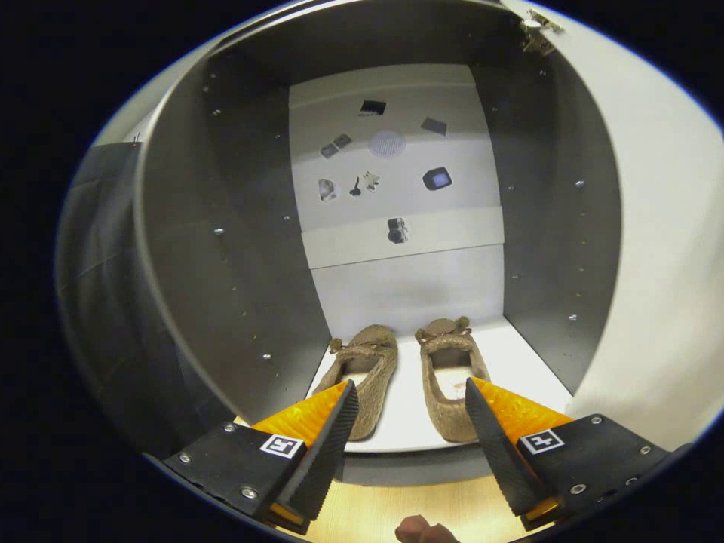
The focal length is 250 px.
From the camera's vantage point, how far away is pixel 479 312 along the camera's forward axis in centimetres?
41.0

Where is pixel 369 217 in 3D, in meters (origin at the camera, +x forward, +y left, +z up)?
(0.391, -0.011, 0.100)

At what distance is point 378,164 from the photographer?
1.208 feet

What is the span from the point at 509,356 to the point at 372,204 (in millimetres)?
341

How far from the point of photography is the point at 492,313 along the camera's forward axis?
15.99 inches

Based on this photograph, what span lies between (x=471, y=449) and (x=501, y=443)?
0.17m

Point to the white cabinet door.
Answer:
(673, 249)

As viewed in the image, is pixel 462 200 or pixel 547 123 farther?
pixel 462 200

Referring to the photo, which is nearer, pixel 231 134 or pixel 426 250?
pixel 231 134

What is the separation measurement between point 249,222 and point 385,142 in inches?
10.17

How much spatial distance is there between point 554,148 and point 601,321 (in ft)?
0.66

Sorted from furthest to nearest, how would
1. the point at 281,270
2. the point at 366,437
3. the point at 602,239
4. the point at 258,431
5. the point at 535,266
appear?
1. the point at 281,270
2. the point at 535,266
3. the point at 366,437
4. the point at 602,239
5. the point at 258,431

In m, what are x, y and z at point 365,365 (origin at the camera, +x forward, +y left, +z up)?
(0.279, 0.000, -0.129)

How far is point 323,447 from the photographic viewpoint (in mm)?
74

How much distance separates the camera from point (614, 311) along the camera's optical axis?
107 millimetres

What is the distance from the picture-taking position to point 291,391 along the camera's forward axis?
279 millimetres

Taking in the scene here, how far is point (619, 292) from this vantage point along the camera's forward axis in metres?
0.10

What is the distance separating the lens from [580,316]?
0.542ft

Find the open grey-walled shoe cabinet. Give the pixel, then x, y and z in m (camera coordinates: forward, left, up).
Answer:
(235,249), at (0.241, 0.137, 0.028)
